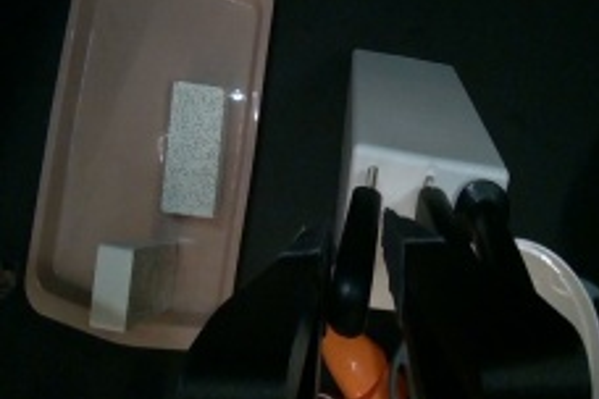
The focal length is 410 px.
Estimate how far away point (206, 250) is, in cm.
30.8
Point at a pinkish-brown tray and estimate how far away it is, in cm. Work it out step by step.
Pixel: (145, 14)
Edge pixels: (52, 127), (251, 159)
Span in the image = √((251 − 52)² + (159 − 127)²) = 202 px
Real span ≈ 15.0 cm
Depth = focal length × real span ÷ span in the image = 410 × 15.0 ÷ 202 = 30.4 cm
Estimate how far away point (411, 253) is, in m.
0.116
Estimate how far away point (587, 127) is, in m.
0.324
